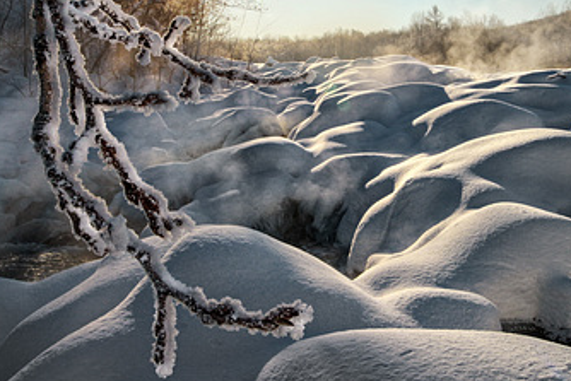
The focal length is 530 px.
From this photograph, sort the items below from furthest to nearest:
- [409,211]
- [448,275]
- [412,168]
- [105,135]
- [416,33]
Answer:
1. [416,33]
2. [412,168]
3. [409,211]
4. [448,275]
5. [105,135]

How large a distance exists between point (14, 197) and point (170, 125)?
452 cm

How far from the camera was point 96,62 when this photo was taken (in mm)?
14098

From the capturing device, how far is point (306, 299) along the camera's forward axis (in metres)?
2.29

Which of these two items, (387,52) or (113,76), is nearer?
(113,76)

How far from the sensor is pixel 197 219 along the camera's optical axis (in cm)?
577

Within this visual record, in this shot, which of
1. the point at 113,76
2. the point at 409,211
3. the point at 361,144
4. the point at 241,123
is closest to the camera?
the point at 409,211

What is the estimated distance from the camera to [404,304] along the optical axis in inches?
98.7

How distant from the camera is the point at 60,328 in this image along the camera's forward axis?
2669 millimetres

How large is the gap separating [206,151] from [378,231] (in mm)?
5548

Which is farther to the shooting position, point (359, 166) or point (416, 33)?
point (416, 33)

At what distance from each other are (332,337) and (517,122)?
547 cm

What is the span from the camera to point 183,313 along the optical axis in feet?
7.67

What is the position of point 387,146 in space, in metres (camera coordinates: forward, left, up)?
(7.00, -1.39, 0.60)

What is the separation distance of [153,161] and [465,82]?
5848 mm

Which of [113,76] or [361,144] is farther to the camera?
[113,76]

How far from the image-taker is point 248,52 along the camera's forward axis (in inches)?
935

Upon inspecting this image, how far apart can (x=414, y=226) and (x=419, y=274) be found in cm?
123

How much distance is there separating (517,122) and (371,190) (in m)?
2.29

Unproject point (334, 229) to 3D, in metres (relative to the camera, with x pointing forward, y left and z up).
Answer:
(5.83, -0.56, -0.42)

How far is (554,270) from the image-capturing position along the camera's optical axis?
3.37 meters

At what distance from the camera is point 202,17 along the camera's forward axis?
16243mm

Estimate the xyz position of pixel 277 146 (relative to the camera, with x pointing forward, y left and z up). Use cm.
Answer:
(672, 7, 57)
